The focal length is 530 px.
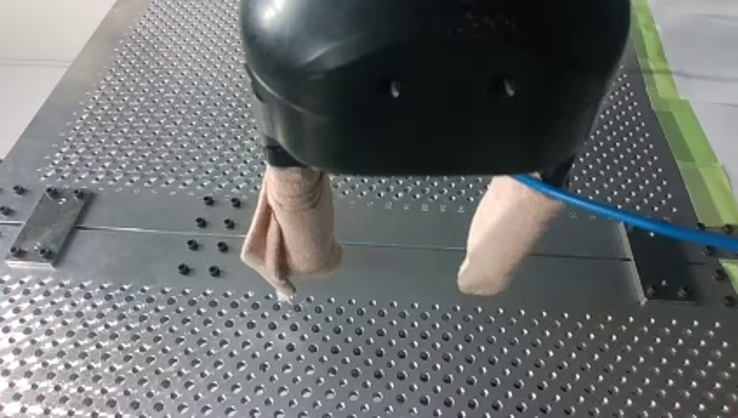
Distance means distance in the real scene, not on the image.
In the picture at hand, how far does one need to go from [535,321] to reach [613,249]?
0.421ft

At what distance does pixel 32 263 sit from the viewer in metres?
0.528

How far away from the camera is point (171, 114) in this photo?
68.1 centimetres

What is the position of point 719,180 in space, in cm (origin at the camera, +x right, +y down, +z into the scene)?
(39.9, -5.2, 61.4)

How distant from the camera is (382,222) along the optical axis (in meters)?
0.572

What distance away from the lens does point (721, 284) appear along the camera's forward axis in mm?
524

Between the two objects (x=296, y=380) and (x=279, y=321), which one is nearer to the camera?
(x=296, y=380)

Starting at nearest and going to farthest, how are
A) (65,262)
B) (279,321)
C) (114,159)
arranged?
1. (279,321)
2. (65,262)
3. (114,159)

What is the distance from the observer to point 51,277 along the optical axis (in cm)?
52.2

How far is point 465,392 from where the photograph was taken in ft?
1.487

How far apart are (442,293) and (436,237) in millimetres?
69

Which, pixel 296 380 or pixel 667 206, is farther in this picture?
pixel 667 206

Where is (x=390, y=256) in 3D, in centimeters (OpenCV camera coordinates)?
(1.6, 3.2, 54.3)

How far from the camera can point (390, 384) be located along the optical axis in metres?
0.458

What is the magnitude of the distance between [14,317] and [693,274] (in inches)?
25.85

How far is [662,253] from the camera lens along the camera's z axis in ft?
1.787

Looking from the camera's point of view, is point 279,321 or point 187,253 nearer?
point 279,321

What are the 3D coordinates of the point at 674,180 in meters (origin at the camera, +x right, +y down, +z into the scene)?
(0.346, -0.052, 0.614)

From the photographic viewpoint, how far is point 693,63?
762 mm

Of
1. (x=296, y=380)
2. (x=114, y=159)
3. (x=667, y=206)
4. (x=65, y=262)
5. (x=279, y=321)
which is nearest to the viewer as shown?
(x=296, y=380)

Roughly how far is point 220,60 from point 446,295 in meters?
0.483

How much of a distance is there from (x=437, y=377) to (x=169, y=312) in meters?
0.255

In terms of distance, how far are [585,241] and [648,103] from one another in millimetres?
267
